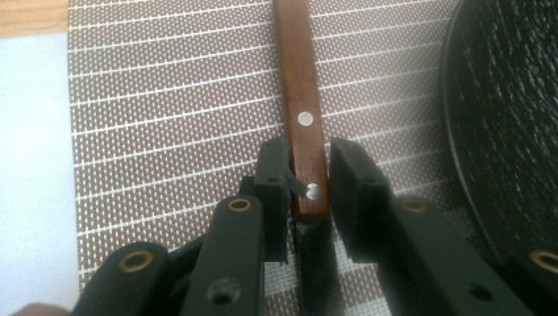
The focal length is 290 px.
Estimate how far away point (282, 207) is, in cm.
7.6
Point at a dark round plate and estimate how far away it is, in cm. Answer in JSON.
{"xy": [499, 79], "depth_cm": 11.1}
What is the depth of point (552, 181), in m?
0.105
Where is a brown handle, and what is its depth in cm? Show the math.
Location: (294, 33)
Opposite edges: (284, 110), (318, 107)
Apparent size = sqrt((318 - 284)^2 + (110 - 107)^2) = 34 px
Real size ≈ 1.2 cm
Depth = focal length * real size / apparent size = 290 * 1.2 / 34 = 10.2 cm
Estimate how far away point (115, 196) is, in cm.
10.4
